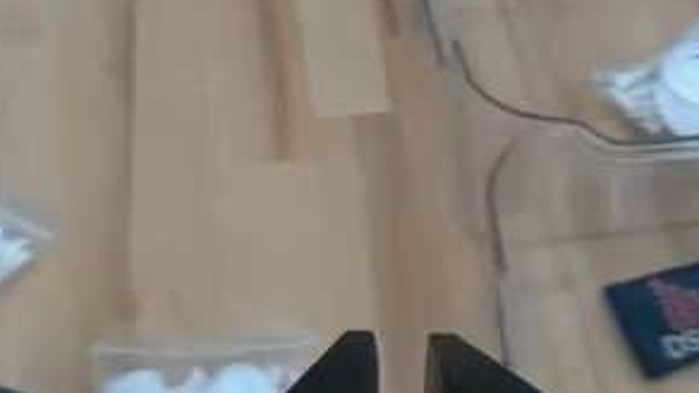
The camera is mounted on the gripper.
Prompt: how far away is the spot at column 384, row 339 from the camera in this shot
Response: 33.8 centimeters

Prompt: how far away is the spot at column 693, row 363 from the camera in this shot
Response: 33.2 centimeters

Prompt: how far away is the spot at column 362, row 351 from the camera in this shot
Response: 9.7 centimeters

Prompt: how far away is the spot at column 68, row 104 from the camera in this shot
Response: 40.6 centimeters

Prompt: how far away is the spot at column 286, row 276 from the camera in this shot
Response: 35.4 centimeters

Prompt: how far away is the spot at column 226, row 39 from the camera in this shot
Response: 43.3 centimeters

